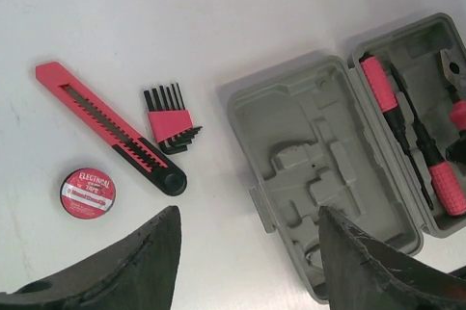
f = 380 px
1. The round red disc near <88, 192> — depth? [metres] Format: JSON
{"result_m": 0.308}
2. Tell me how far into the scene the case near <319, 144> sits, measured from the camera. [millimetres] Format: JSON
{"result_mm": 348}
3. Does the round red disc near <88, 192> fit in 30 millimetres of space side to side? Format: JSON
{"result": false}
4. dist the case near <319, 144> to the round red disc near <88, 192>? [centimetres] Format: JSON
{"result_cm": 20.6}
